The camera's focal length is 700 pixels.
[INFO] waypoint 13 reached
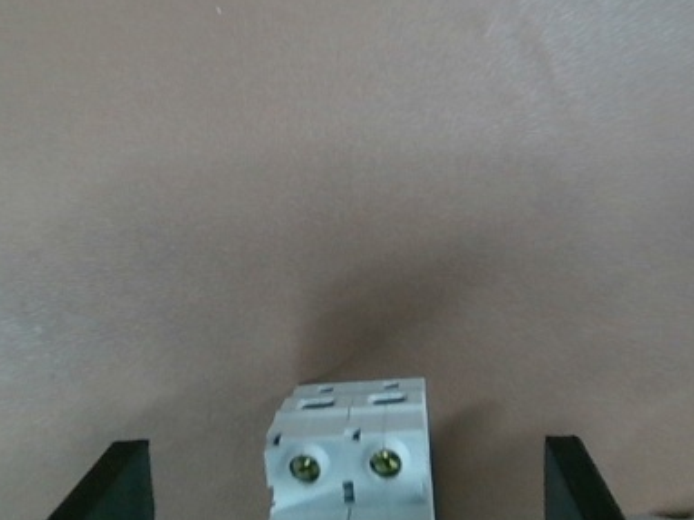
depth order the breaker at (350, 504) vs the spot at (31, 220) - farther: spot at (31, 220)
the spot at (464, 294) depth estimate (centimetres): 19.4
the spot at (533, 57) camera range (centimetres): 18.1
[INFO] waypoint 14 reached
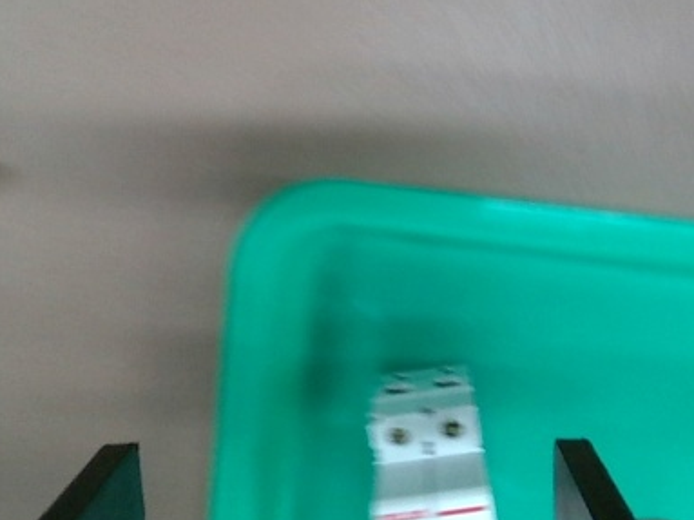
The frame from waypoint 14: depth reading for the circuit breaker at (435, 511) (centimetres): 21.6
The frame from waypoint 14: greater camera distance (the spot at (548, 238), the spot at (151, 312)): spot at (151, 312)
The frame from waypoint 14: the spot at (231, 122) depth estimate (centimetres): 25.6
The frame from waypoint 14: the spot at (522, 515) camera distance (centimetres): 27.9
